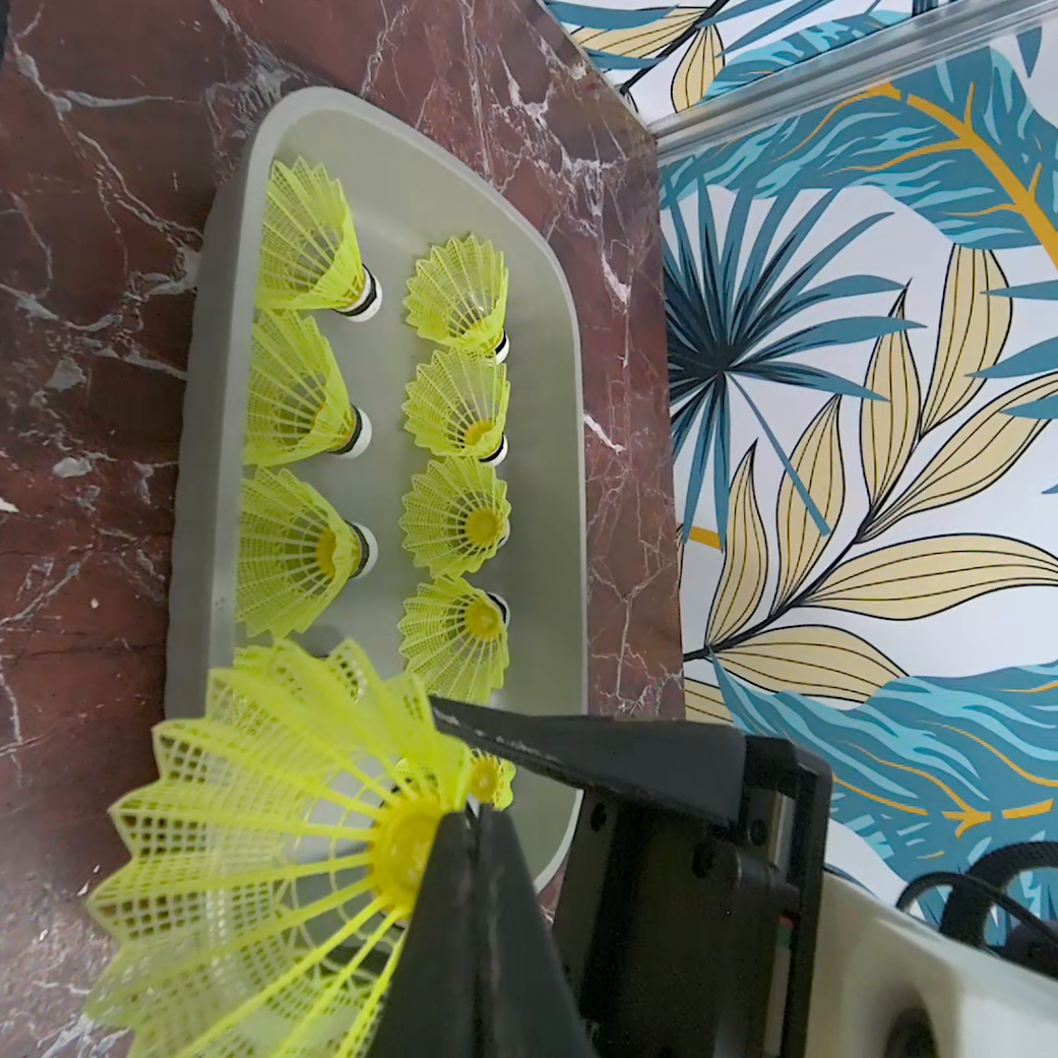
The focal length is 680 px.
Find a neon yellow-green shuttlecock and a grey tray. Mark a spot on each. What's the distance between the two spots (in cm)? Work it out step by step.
Neon yellow-green shuttlecock: at (456, 498), depth ≈ 38.8 cm
Grey tray: at (416, 197), depth ≈ 36.9 cm
Gap across the image ≈ 15.5 cm
Depth gap = 38.8 - 36.9 = 1.9 cm
Total distance = √(gap across the image² + depth gap²) = √(15.5² + 1.9²) = 15.6 cm
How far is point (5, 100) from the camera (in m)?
0.243
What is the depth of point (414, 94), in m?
0.432
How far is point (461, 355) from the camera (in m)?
0.402
